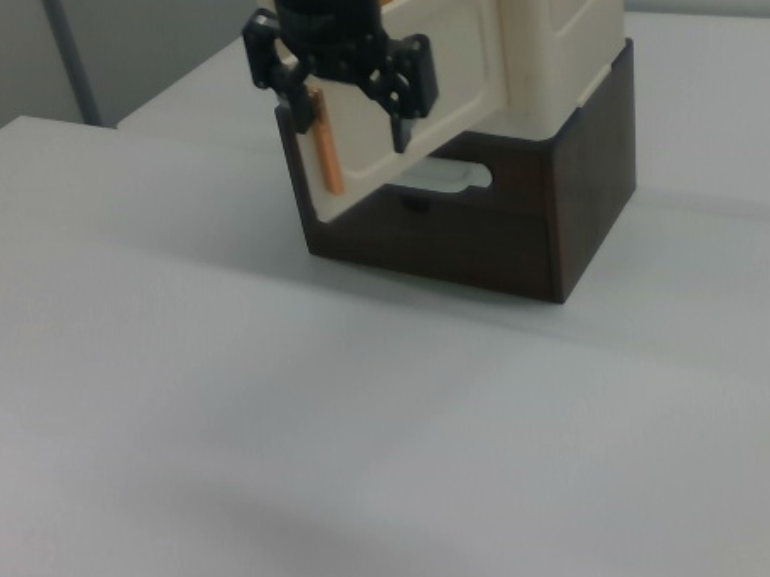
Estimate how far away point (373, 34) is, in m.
0.737
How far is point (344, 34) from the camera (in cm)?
71.9
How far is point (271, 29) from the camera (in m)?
0.774
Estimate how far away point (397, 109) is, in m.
0.778
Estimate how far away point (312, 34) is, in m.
0.717
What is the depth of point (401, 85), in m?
0.787
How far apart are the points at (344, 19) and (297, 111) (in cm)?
13.2
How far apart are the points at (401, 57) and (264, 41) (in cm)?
11.5
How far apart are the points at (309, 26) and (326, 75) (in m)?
0.072
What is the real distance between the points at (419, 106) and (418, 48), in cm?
4.6
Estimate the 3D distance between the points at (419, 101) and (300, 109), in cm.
11.6
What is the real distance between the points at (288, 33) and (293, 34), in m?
0.006
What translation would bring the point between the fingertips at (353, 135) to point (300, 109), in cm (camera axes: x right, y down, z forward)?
-4.2, -2.0, -0.8
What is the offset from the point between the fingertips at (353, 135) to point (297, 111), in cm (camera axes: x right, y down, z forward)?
-4.4, -1.8, -1.3
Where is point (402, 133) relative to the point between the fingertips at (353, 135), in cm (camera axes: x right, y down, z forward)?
4.1, 0.2, -3.2
